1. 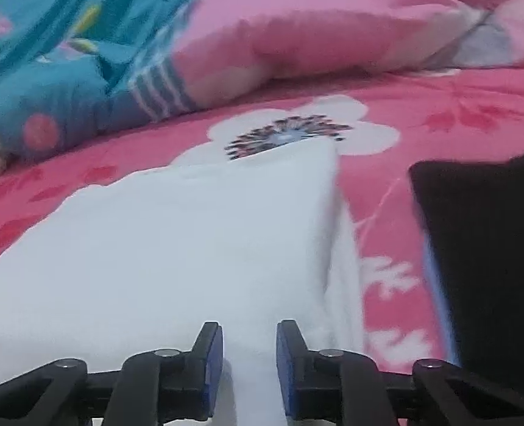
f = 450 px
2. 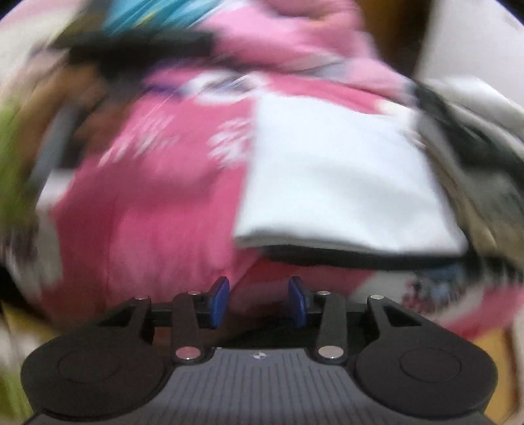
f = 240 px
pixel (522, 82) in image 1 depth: 51.5 cm.
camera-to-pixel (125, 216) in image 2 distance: 21.6 cm.
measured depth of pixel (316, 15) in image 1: 56.0 cm.
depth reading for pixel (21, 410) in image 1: 6.9 cm.
